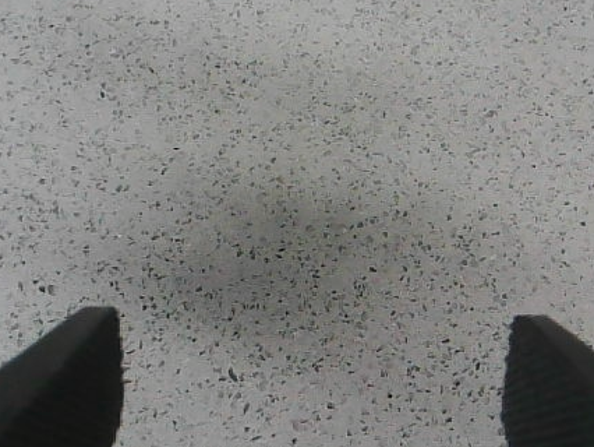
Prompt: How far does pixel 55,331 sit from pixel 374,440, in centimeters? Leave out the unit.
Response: 18.9

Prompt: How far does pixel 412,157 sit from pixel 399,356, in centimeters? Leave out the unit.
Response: 9.1

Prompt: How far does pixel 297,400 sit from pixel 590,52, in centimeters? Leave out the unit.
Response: 21.8

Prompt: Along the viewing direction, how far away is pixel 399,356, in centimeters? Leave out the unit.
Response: 27.9

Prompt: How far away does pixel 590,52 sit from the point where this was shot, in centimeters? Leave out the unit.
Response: 33.3

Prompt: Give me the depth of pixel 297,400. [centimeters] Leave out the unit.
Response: 27.2

